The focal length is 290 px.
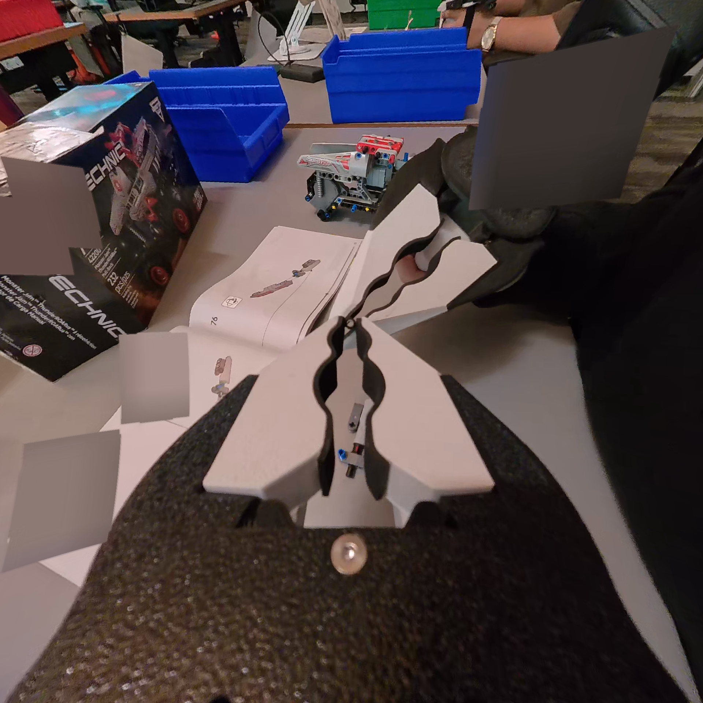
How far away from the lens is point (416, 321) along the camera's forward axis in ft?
0.531

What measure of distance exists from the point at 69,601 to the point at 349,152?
441mm

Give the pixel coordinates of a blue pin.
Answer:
(342, 455)

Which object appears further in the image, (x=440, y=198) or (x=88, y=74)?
(x=88, y=74)

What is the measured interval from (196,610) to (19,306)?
12.11 inches

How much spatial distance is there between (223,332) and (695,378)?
0.341 metres

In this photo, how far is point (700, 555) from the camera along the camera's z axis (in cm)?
14.6

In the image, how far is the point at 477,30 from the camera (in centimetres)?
100.1

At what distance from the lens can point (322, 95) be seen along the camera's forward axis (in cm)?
73.3

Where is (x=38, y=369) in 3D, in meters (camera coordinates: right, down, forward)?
(-0.276, 0.016, 0.260)

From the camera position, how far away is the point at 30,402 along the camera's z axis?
26.3 cm

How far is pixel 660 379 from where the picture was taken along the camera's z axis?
6.98 inches

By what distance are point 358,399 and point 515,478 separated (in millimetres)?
184

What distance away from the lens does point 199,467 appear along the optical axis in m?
0.068

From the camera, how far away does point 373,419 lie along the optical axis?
81 millimetres

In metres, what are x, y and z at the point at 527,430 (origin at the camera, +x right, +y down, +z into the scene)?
(0.134, 0.060, 0.224)

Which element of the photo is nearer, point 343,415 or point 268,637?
point 268,637

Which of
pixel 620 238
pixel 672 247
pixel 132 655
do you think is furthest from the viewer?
pixel 620 238

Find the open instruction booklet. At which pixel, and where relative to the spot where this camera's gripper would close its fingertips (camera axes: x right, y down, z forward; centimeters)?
(281, 289), offset (-7.6, -5.4, 17.0)
